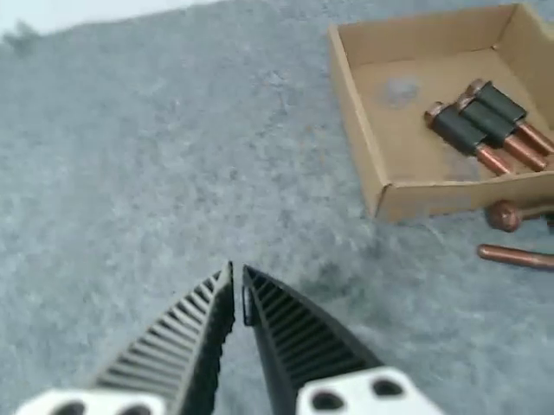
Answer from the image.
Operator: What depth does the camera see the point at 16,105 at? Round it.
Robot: Approximately 0.34 metres.
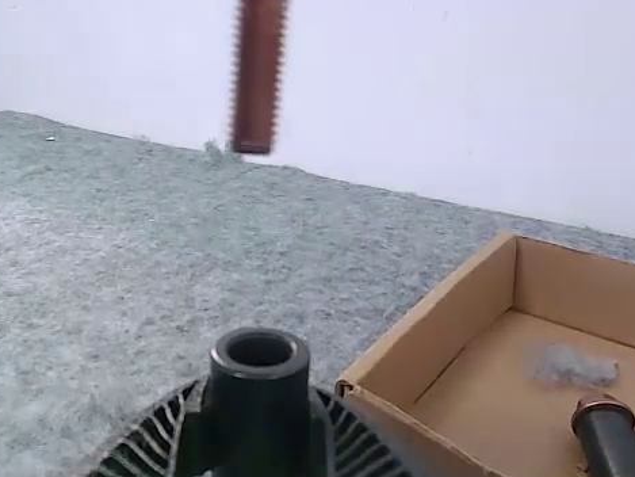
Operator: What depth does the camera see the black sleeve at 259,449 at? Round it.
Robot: Approximately 0.11 metres.
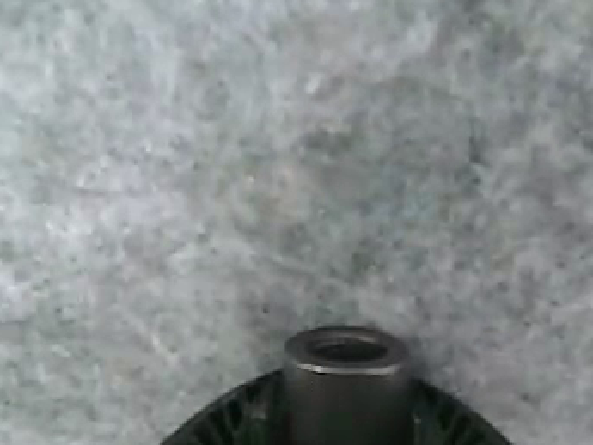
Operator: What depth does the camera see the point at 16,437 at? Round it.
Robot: Approximately 0.13 metres.
